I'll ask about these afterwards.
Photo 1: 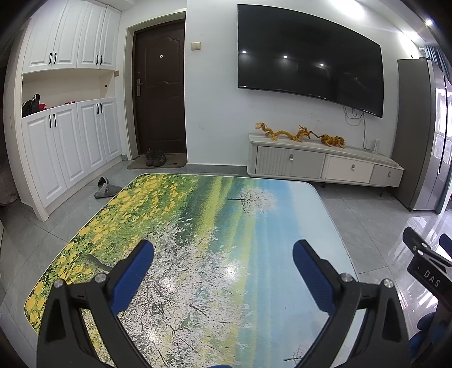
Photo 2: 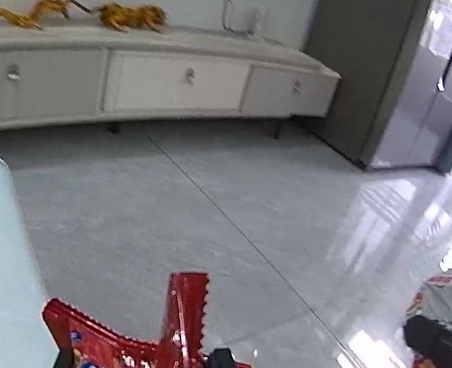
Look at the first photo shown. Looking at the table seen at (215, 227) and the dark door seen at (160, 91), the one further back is the dark door.
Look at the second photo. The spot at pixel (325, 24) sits 207 cm from the camera.
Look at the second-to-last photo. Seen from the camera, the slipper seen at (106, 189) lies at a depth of 132 cm.
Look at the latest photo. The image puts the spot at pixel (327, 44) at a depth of 208 cm.
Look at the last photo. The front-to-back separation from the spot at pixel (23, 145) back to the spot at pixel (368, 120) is 62 cm.
